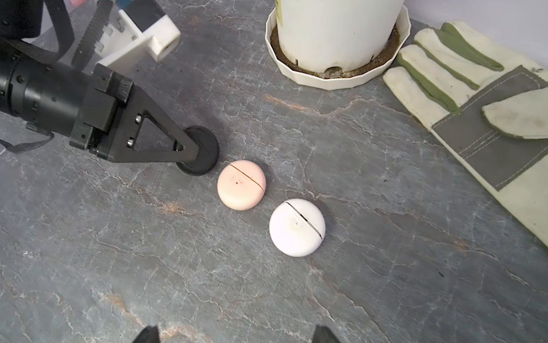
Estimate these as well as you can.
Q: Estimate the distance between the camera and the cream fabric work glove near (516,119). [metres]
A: approximately 0.29 meters
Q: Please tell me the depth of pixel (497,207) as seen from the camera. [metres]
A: approximately 0.27 meters
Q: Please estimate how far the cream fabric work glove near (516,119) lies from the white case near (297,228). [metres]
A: approximately 0.23 meters
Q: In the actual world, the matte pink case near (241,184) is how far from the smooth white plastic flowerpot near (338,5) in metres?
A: approximately 0.18 meters
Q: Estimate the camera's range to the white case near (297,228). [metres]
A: approximately 0.25 meters
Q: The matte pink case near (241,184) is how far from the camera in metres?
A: approximately 0.27 meters
